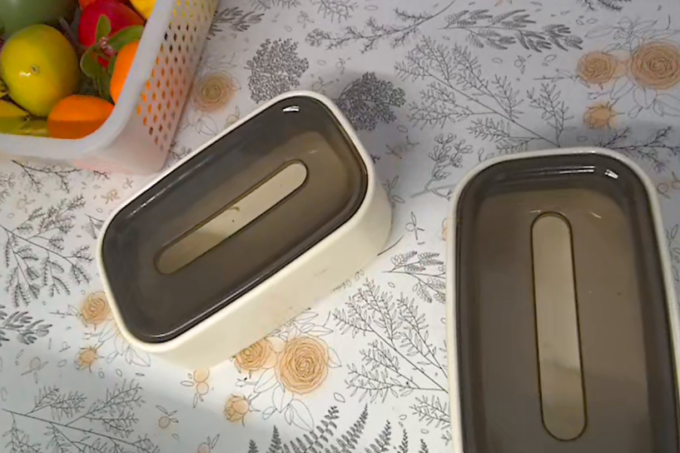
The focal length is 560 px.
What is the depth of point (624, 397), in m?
0.29
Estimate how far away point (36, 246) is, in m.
0.50
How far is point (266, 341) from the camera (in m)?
0.42
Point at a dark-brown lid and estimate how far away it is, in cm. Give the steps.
Position in the image: (565, 334)
Edge pixels: (457, 348), (670, 328)
Span in pixels = √((670 - 457)² + (348 - 328)²) = 214 px
True span ≈ 10.9 cm
Distance = focal length × true span / span in pixels = 560 × 10.9 / 214 = 28.5 cm
